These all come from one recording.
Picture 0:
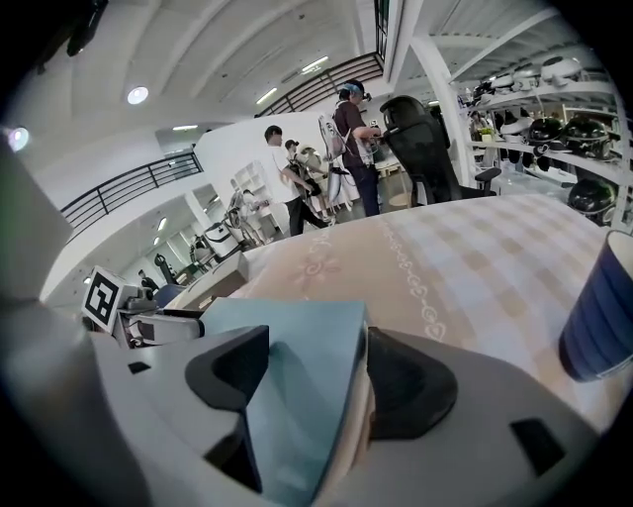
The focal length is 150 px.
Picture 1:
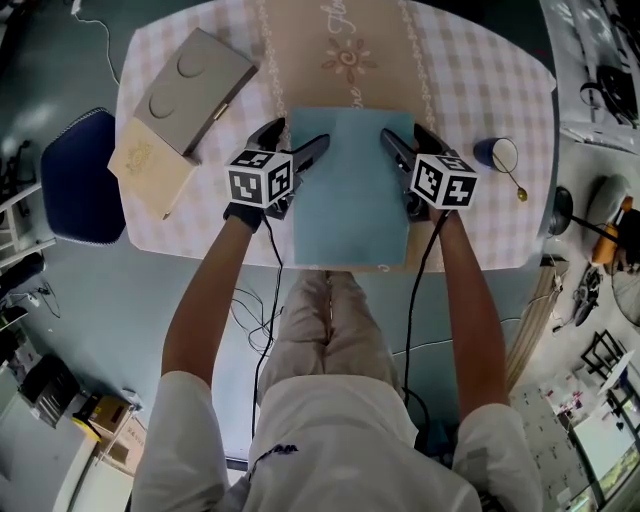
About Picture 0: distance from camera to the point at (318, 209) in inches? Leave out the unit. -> 118.3
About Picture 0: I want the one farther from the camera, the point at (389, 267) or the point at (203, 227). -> point at (203, 227)
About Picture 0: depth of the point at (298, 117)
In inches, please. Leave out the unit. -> 92.9
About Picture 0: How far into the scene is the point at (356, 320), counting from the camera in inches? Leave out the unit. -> 3.6
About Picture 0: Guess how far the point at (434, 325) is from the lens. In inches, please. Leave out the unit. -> 4.5
